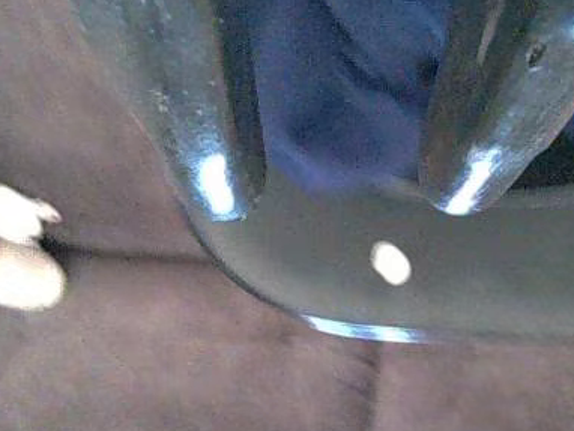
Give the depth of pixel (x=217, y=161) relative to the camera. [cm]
7.6 centimeters

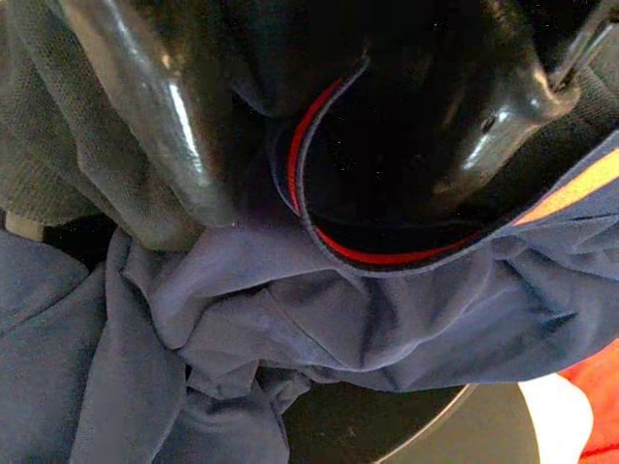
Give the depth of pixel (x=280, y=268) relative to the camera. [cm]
11.3 centimeters

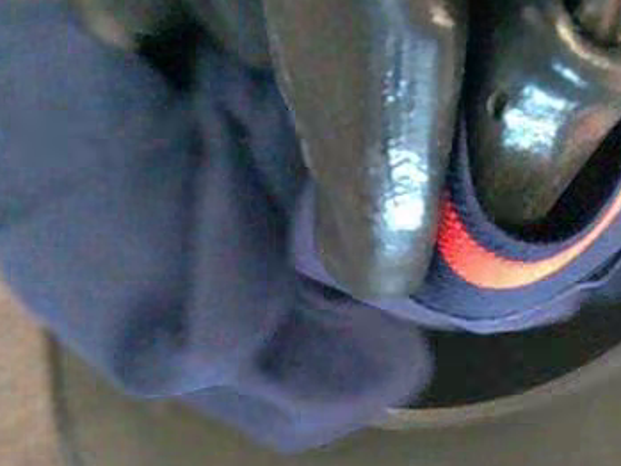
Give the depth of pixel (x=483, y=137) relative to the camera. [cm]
6.7 centimeters

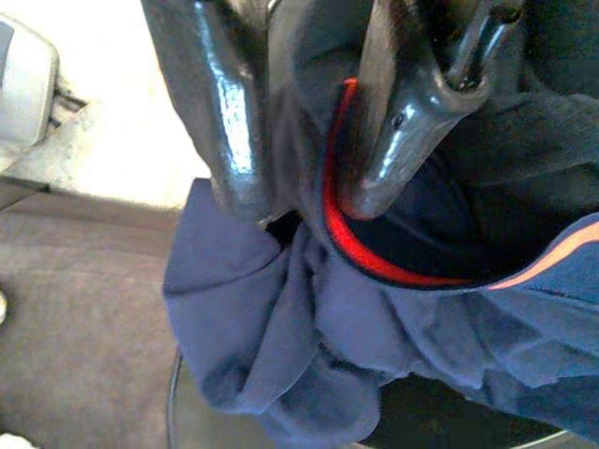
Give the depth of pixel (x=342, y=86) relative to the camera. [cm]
9.3 centimeters

